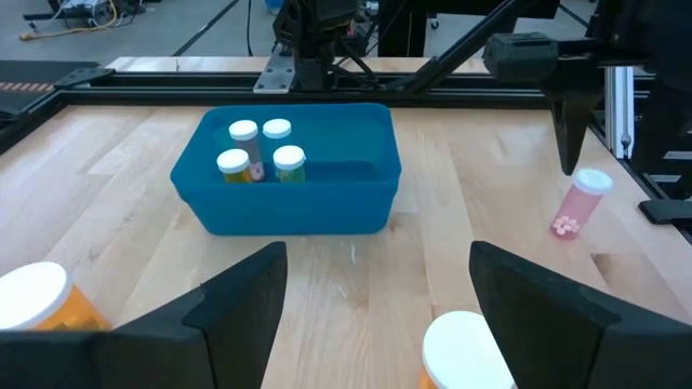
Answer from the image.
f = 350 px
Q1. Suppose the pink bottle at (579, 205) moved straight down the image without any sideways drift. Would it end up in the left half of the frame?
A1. no

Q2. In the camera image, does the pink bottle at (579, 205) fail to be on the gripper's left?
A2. yes

